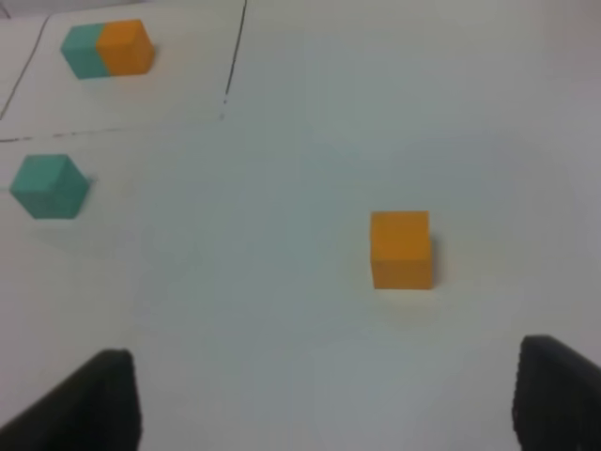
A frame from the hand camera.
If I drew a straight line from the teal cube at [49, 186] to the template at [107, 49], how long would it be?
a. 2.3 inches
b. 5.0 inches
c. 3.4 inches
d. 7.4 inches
d. 7.4 inches

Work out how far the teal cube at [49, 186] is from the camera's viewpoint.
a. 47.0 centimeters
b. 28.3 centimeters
a. 47.0 centimeters

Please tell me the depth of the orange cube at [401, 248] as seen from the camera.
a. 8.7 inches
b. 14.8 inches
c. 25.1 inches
b. 14.8 inches

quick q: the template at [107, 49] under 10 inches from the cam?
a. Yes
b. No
b. No

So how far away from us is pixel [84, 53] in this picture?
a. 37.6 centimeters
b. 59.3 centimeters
b. 59.3 centimeters

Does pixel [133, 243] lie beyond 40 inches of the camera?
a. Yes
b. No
b. No

